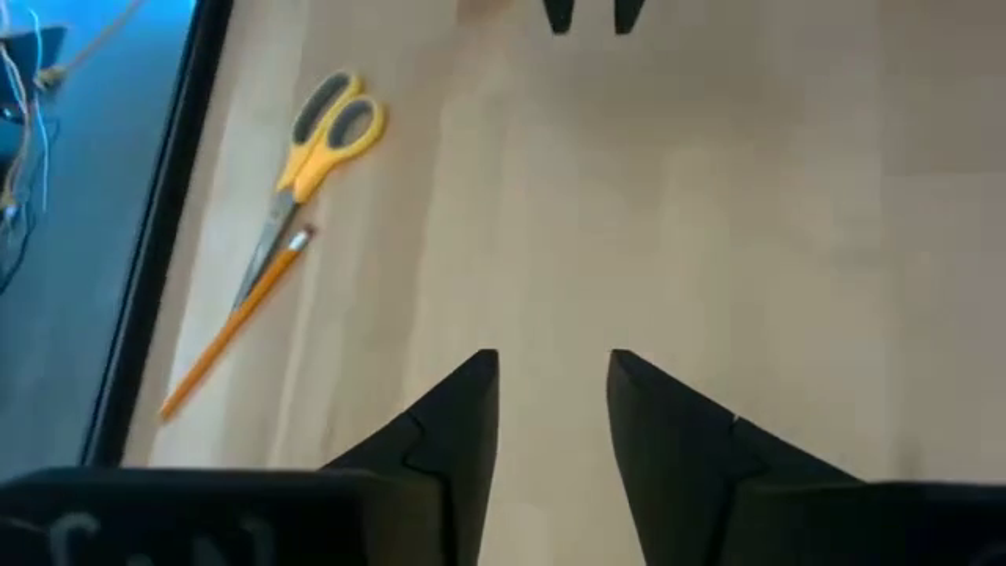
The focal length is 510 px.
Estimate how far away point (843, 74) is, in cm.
24.1
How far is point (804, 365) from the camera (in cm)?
22.0
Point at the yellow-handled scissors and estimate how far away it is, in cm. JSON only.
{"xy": [330, 139], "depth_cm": 35.4}
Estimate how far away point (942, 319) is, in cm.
20.5
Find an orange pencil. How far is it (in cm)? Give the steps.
Pixel: (288, 257)
Edges: (162, 418), (310, 226)
Span in the image = sqrt((310 - 162)**2 + (418 - 226)**2) = 242 px
Real span ~ 18.0 cm
Distance = focal length * real span / span in the image = 510 * 18.0 / 242 = 37.9 cm
